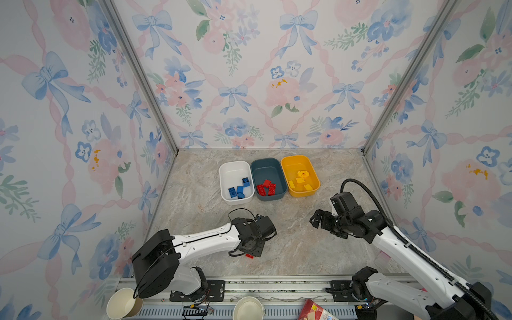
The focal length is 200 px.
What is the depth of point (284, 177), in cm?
102.0
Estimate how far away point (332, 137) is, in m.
1.206
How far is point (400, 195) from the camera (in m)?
0.974
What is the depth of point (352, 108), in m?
1.054
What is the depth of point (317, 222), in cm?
72.0
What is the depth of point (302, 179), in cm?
105.2
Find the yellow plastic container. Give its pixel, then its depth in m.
(302, 179), 1.052 m
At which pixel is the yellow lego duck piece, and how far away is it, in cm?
(302, 175), 107.0 cm
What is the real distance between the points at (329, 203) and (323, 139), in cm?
41.9
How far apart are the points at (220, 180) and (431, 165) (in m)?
0.912
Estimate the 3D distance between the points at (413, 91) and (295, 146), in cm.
62.7
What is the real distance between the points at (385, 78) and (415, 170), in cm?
44.5
